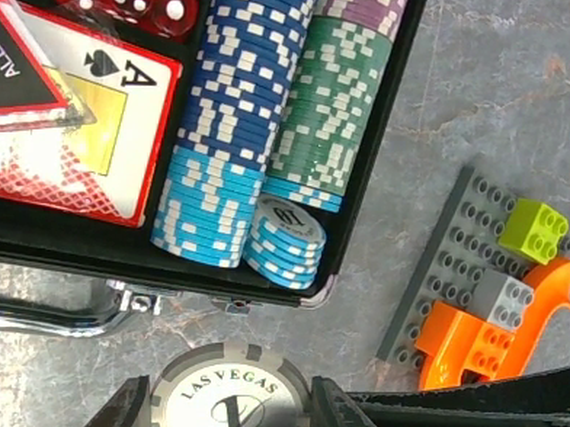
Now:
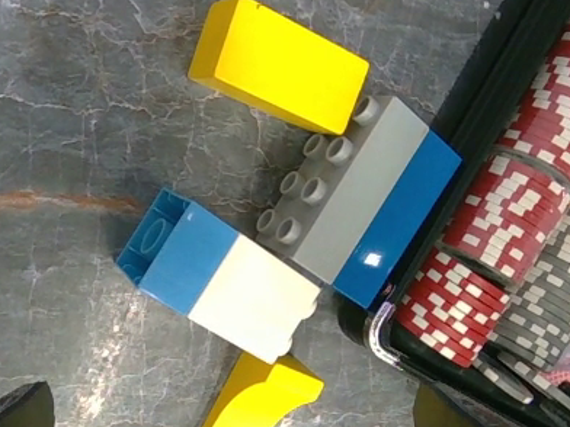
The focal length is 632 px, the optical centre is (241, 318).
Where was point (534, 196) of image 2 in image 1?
out of view
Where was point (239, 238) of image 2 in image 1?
out of view
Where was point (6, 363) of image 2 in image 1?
out of view
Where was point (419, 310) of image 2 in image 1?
out of view
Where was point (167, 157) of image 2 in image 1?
out of view
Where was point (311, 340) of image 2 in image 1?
out of view
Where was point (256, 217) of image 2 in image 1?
out of view
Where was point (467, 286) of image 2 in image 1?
out of view
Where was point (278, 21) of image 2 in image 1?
out of view
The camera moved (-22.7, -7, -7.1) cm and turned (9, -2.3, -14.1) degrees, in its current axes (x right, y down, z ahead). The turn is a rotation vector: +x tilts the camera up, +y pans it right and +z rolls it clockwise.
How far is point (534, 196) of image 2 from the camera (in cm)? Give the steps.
In image 1: out of view, so can't triangulate
Depth ≈ 22.3 cm
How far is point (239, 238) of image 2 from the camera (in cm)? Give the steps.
In image 1: out of view, so can't triangulate
Depth ≈ 19.9 cm
